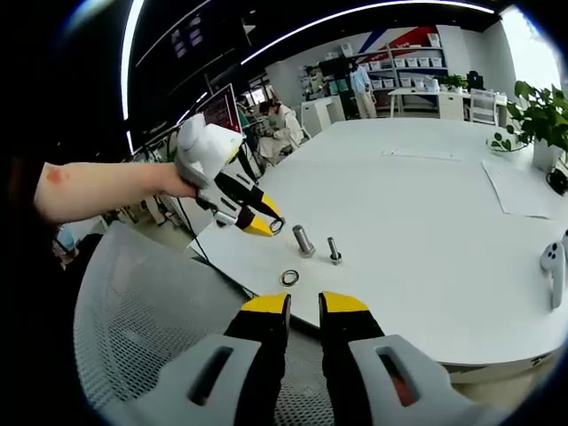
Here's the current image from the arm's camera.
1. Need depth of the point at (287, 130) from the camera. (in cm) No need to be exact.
~227 cm
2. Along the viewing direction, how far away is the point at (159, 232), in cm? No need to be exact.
~272 cm
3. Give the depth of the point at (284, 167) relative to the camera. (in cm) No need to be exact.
~78 cm
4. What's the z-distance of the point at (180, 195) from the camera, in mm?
~229 mm
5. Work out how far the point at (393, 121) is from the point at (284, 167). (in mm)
~724 mm
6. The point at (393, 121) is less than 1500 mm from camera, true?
yes
